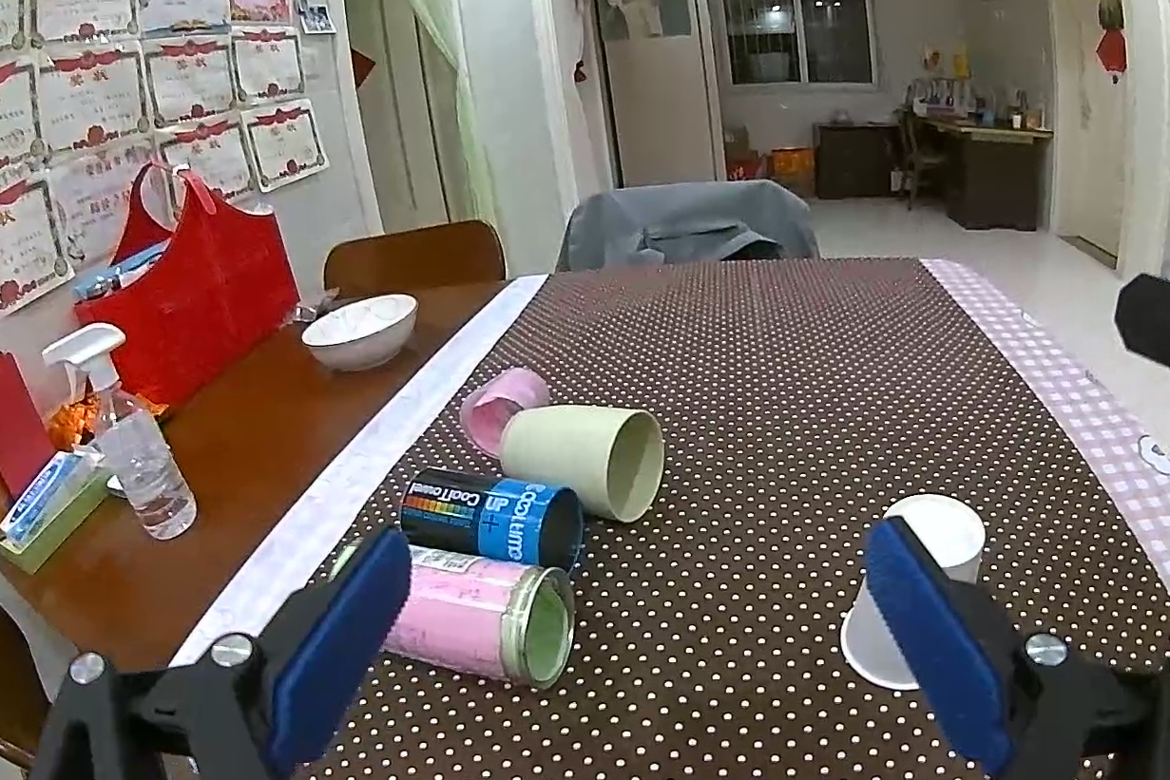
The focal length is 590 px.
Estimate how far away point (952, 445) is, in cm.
42.9
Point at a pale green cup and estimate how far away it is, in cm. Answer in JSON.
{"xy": [606, 456], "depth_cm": 36.9}
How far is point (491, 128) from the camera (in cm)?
233.3
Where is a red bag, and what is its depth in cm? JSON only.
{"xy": [220, 284], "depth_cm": 78.7}
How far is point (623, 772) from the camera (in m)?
0.23
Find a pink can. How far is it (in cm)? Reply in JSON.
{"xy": [474, 615], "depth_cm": 26.6}
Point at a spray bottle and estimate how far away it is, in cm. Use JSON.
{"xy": [167, 516], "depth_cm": 41.5}
